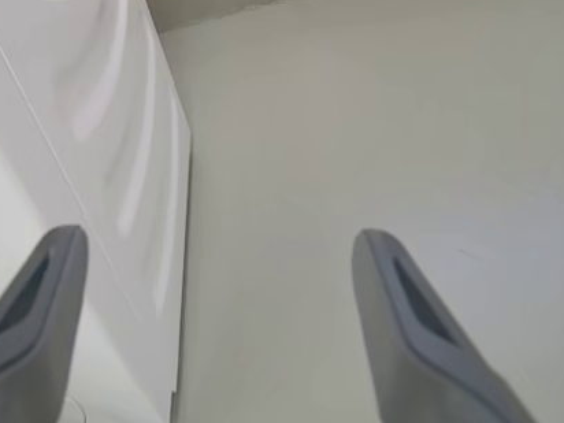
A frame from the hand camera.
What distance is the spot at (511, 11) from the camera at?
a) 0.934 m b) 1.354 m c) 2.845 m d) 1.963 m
a) 0.934 m
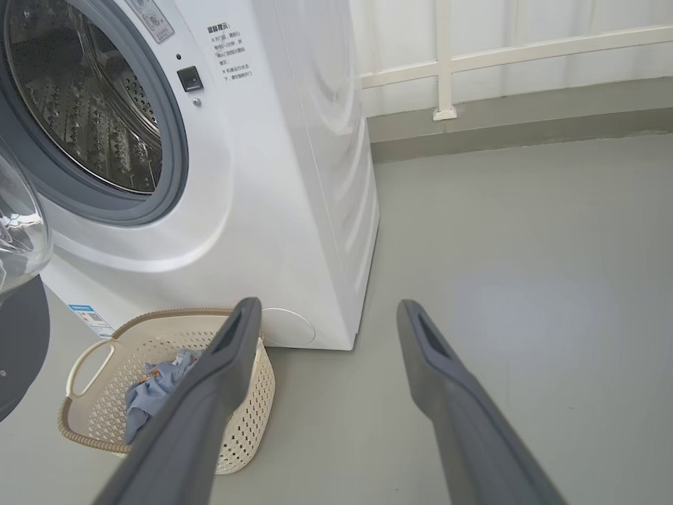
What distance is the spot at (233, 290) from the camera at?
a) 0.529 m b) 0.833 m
a) 0.529 m
